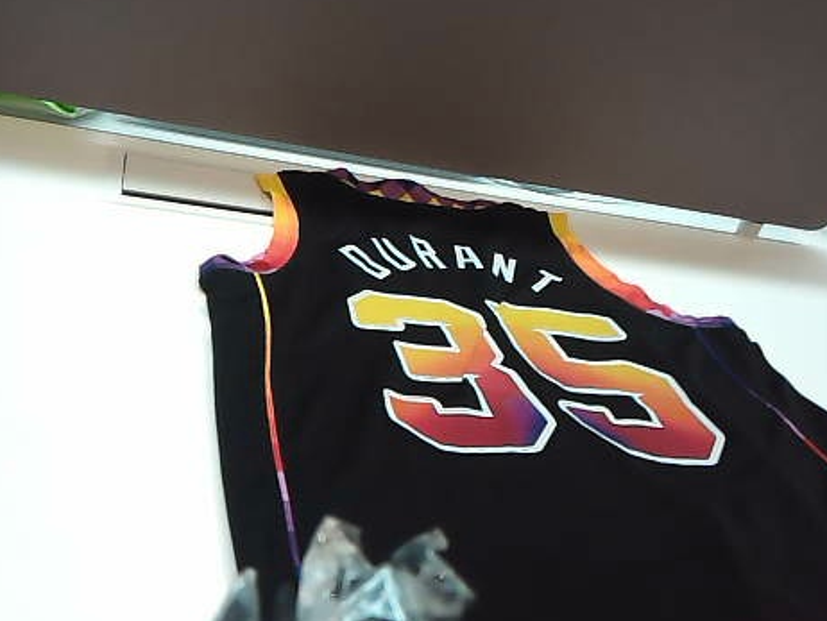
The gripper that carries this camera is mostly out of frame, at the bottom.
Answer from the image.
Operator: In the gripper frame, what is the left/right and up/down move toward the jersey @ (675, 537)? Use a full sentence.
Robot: The alignment correction needed for the jersey @ (675, 537) in the gripper's frame is 174 mm right and 231 mm down.
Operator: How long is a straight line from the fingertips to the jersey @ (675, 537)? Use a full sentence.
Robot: The gap from the gripper tips to the jersey @ (675, 537) is around 375 mm.
